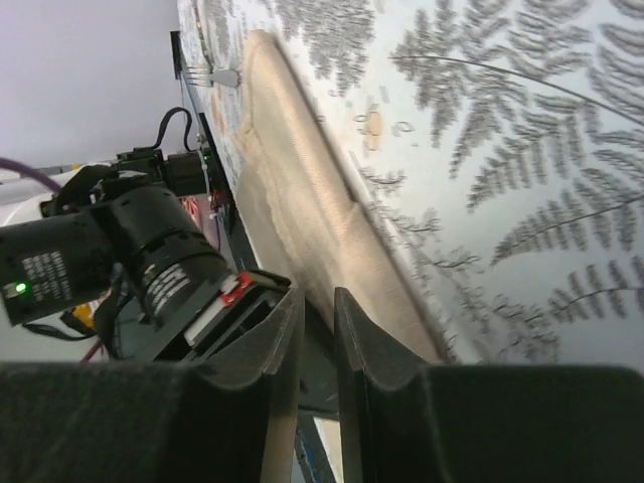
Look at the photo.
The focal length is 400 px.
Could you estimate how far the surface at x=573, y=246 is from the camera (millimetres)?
Looks like 95 mm.
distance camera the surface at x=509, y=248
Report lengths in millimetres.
Somewhere near 112 mm.
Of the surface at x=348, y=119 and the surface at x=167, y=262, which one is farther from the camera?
The surface at x=167, y=262 lies farther out.
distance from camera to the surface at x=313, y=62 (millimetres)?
Somewhere near 206 mm.
